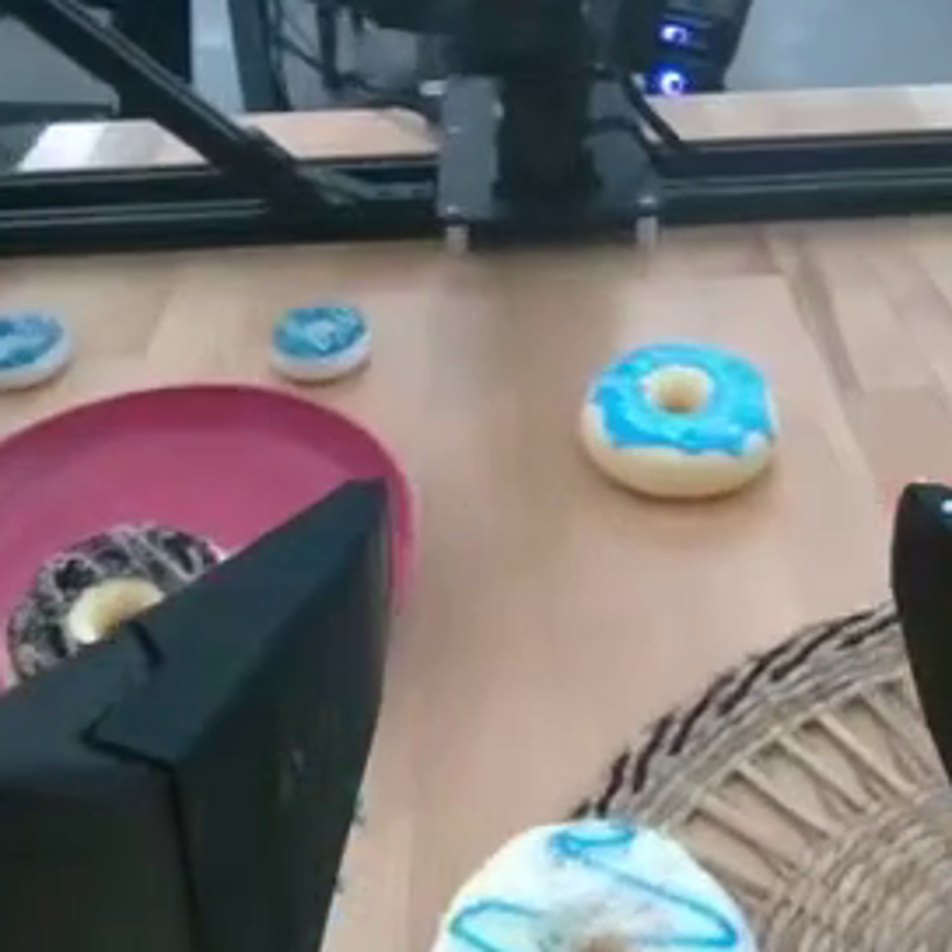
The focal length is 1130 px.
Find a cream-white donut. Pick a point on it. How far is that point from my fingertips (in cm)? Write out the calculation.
Where the fingertips would meet: at (645, 562), depth ≈ 10.9 cm
Cream-white donut: at (589, 918), depth ≈ 29.1 cm
Forward = object depth - fingertip depth = 29.1 - 10.9 = 18.2 cm
Right of the fingertips ≈ 0.3 cm
Down from the fingertips ≈ 12.4 cm
Straight-line distance = √(forward² + right² + down²) = √(18.2² + 0.3² + 12.4²) = 22.0 cm
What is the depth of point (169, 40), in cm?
207.4
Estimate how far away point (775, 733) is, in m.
0.370
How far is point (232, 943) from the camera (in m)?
0.074
